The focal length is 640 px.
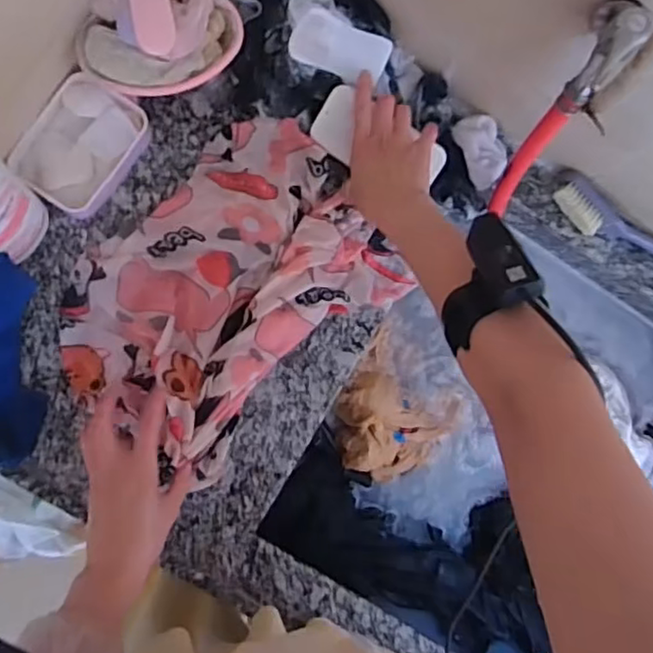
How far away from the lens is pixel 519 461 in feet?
1.31

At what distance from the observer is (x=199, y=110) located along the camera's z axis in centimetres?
68.7

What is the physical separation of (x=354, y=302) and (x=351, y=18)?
0.954 feet

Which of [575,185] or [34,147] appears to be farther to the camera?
[575,185]

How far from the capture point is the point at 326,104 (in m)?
0.67

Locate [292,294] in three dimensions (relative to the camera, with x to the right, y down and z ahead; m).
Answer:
(-0.035, -0.034, 0.667)

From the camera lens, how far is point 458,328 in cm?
47.6

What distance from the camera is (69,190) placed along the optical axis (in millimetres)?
636

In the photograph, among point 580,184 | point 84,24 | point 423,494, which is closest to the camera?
point 84,24

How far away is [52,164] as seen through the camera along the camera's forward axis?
2.101 feet

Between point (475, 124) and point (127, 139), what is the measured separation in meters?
0.37

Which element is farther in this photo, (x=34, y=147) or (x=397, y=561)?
(x=397, y=561)

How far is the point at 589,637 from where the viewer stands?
0.30 meters

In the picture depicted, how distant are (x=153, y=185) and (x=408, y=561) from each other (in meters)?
0.53

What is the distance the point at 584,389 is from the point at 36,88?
0.55 metres

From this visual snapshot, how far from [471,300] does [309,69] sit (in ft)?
1.14

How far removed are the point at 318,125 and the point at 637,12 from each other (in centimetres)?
31.6

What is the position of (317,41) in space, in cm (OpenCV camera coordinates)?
(-0.9, -29.5, 66.7)

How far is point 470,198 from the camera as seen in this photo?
0.71 metres

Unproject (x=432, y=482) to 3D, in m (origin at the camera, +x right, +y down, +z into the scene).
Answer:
(0.138, 0.204, 0.838)

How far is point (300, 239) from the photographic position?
2.187ft

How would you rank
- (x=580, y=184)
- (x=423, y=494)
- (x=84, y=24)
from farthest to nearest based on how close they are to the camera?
(x=423, y=494) → (x=580, y=184) → (x=84, y=24)
